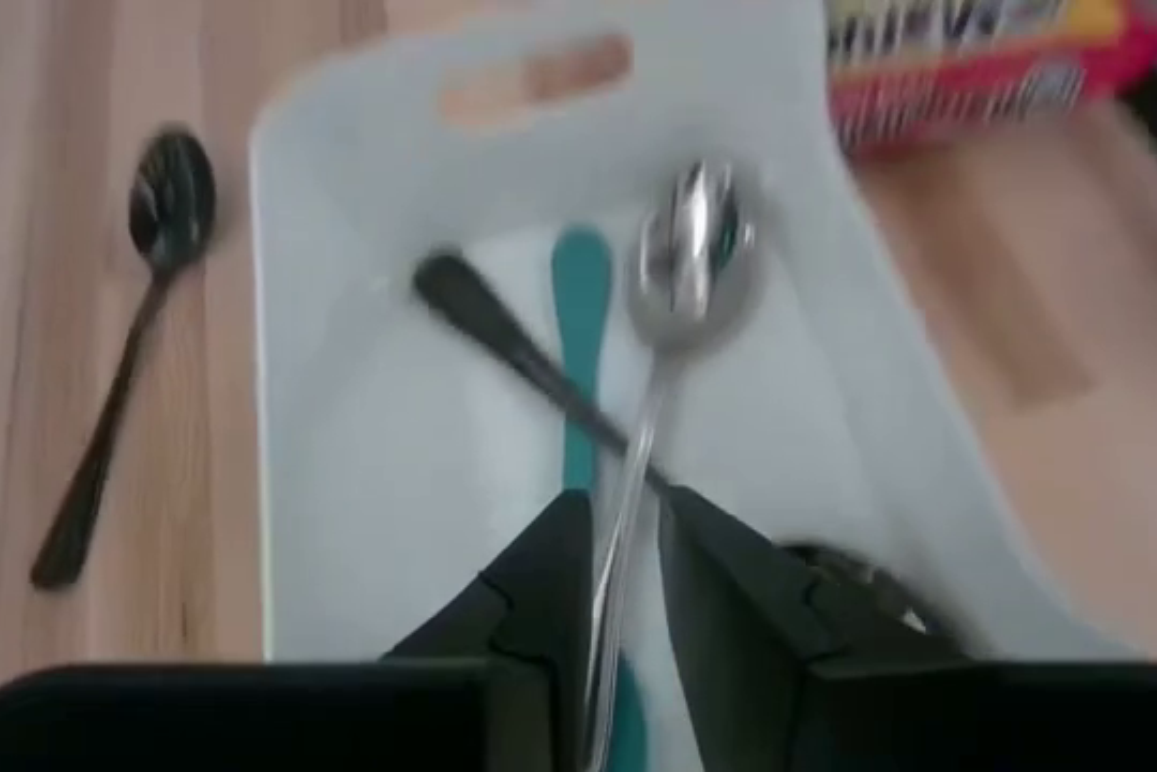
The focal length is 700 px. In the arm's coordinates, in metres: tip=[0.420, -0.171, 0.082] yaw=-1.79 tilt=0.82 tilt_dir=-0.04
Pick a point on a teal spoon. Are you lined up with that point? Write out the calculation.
Teal spoon: at (581, 266)
Spot straight below the gripper: (673, 605)
Offset right in the picture ≈ -0.022 m
Offset up in the picture ≈ 0.108 m
Picture right, in the arm's axes = (cos(yaw), sin(yaw)) = (cos(-1.79), sin(-1.79)) = (-0.217, -0.976)
Picture up, in the arm's axes = (-sin(yaw), cos(yaw)) = (0.976, -0.217)
Move = offset right × picture right + offset up × picture up = -0.022 × (-0.217, -0.976) + 0.108 × (0.976, -0.217) = (0.110, -0.002) m
Goal = tip + move = (0.420, -0.171) + (0.110, -0.002) = (0.530, -0.173) m
Length of the move = √(0.110² + (-0.002)²) = 0.110 m
Lined up (within 0.02 m)? 0.110 ≥ 0.02, so no
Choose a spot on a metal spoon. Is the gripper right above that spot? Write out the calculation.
Metal spoon: at (690, 264)
Spot straight below the gripper: (673, 605)
Offset right in the picture ≈ 0.013 m
Offset up in the picture ≈ 0.097 m
Picture right, in the arm's axes = (cos(yaw), sin(yaw)) = (cos(-1.79), sin(-1.79)) = (-0.217, -0.976)
Picture up, in the arm's axes = (-sin(yaw), cos(yaw)) = (0.976, -0.217)
Move = offset right × picture right + offset up × picture up = 0.013 × (-0.217, -0.976) + 0.097 × (0.976, -0.217) = (0.092, -0.034) m
Goal = tip + move = (0.420, -0.171) + (0.092, -0.034) = (0.512, -0.205) m
Length of the move = √(0.092² + (-0.034)²) = 0.098 m
Lined up (within 0.02 m)? 0.098 ≥ 0.02, so no
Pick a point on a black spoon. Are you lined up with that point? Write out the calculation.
Black spoon: at (172, 200)
Spot straight below the gripper: (673, 605)
Offset right in the picture ≈ -0.173 m
Offset up in the picture ≈ 0.147 m
Picture right, in the arm's axes = (cos(yaw), sin(yaw)) = (cos(-1.79), sin(-1.79)) = (-0.217, -0.976)
Picture up, in the arm's axes = (-sin(yaw), cos(yaw)) = (0.976, -0.217)
Move = offset right × picture right + offset up × picture up = -0.173 × (-0.217, -0.976) + 0.147 × (0.976, -0.217) = (0.181, 0.137) m
Goal = tip + move = (0.420, -0.171) + (0.181, 0.137) = (0.601, -0.034) m
Length of the move = √(0.181² + 0.137²) = 0.227 m
Lined up (within 0.02 m)? 0.227 ≥ 0.02, so no
